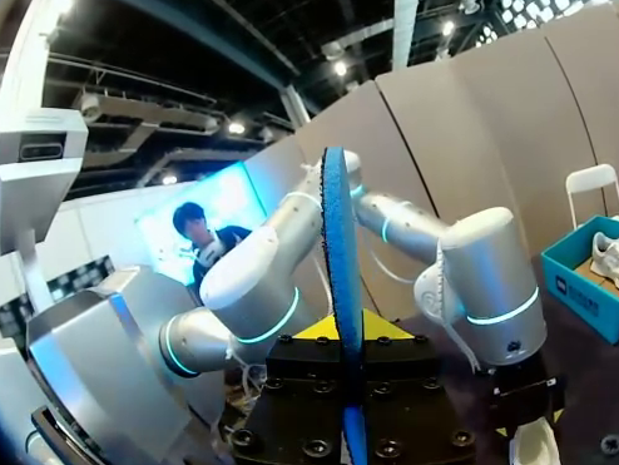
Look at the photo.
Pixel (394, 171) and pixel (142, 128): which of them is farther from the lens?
Pixel (142, 128).
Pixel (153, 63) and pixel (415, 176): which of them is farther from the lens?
Pixel (153, 63).
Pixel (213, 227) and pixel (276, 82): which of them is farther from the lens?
Pixel (276, 82).
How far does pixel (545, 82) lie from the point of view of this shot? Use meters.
1.05m.
